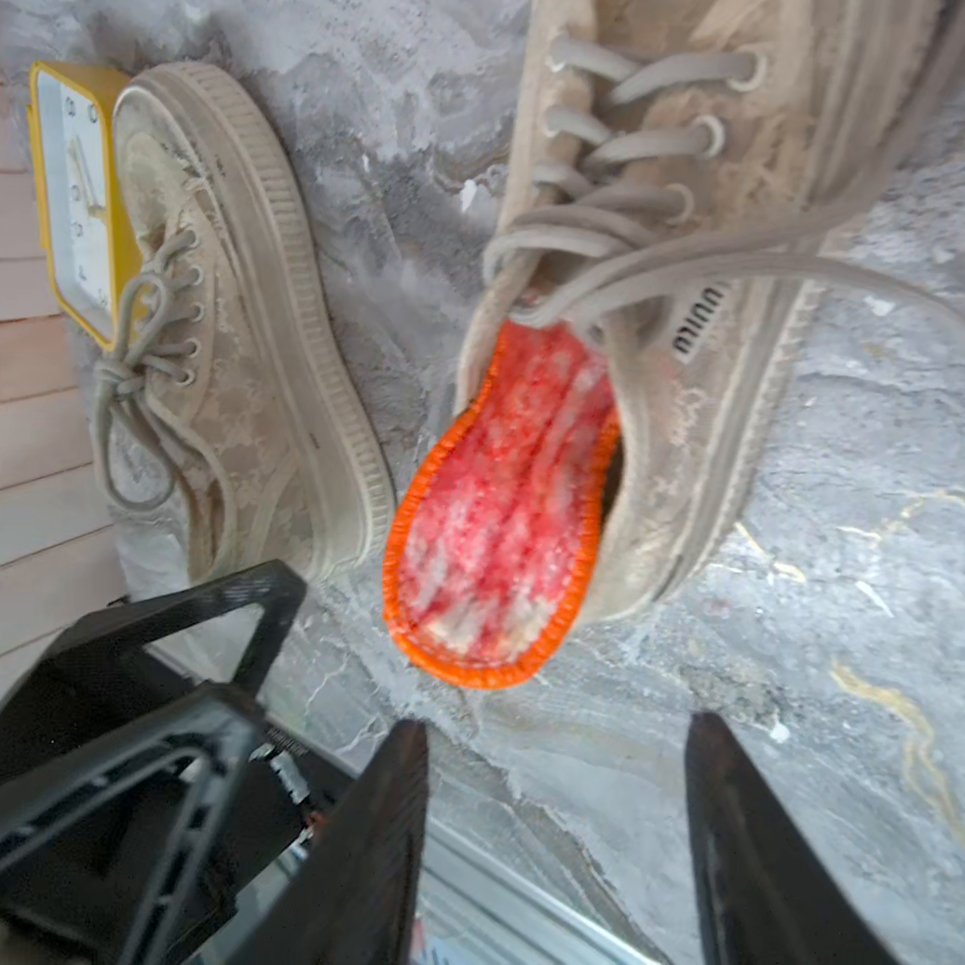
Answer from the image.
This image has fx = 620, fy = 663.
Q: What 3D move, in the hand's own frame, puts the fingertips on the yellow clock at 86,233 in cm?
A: About 29.1 centimeters left, 0.2 centimeters up and 31.5 centimeters forward.
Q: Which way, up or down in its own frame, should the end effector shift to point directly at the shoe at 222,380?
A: In the gripper's own frame, the vertical direction toward the shoe at 222,380 is down.
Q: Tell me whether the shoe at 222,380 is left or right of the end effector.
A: Going by the photo, left.
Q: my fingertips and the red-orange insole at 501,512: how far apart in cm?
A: approx 7.3 centimeters
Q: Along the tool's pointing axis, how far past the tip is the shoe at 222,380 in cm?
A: Around 19.2 centimeters forward.
